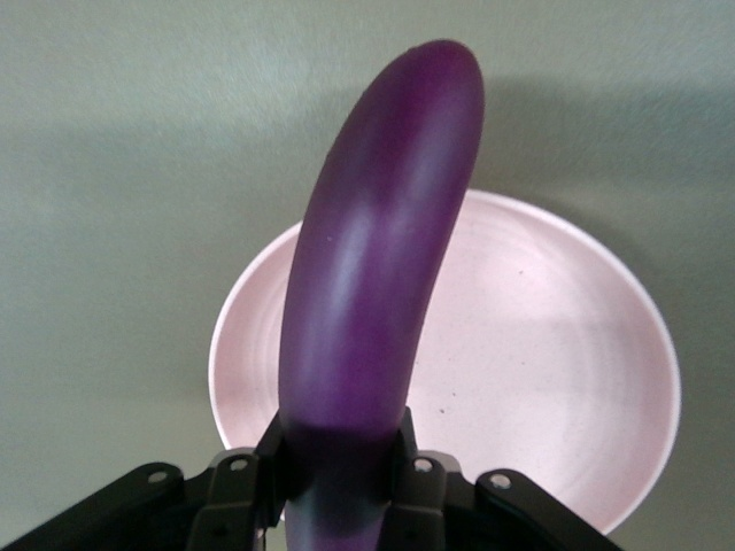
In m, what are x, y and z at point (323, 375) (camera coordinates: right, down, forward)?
(-0.012, 0.024, 0.113)

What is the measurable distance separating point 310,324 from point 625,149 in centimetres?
13.7

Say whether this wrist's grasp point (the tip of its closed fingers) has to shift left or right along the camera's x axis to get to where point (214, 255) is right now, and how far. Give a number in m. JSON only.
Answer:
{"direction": "left", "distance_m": 0.063}

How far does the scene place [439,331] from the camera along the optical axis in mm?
193

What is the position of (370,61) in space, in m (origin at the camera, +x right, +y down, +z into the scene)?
(0.000, -0.084, 0.169)

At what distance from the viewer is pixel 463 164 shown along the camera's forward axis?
0.353 ft

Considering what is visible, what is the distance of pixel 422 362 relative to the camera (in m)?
0.20

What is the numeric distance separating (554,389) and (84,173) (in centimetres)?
23.3

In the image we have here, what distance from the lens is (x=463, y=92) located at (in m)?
0.10

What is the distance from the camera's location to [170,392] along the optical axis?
0.24 m

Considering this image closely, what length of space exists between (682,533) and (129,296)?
11.90 inches

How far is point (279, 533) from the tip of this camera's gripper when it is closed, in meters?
0.14

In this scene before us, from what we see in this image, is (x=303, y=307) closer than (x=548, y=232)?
Yes

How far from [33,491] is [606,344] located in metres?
0.35

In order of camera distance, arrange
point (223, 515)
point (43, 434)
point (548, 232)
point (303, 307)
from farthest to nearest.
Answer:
point (43, 434) > point (548, 232) > point (303, 307) > point (223, 515)

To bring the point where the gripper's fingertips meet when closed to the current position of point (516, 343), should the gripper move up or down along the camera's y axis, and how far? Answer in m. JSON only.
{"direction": "up", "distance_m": 0.035}

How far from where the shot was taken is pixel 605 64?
0.517ft

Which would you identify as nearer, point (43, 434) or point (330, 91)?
point (330, 91)

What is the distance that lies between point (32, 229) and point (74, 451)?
139 mm

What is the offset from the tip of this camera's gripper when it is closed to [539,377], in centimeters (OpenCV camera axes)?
(8.4, -2.0, 2.9)

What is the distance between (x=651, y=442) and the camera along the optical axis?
17.7 cm

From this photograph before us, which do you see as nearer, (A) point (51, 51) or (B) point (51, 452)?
(A) point (51, 51)

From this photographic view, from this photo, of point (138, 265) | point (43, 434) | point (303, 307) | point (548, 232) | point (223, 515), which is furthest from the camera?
point (43, 434)

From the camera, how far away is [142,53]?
181 millimetres

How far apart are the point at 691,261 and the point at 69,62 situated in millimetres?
269

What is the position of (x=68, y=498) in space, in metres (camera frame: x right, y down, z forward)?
(-0.194, 0.140, 0.283)

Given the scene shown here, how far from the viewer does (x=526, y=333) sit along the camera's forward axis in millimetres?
187
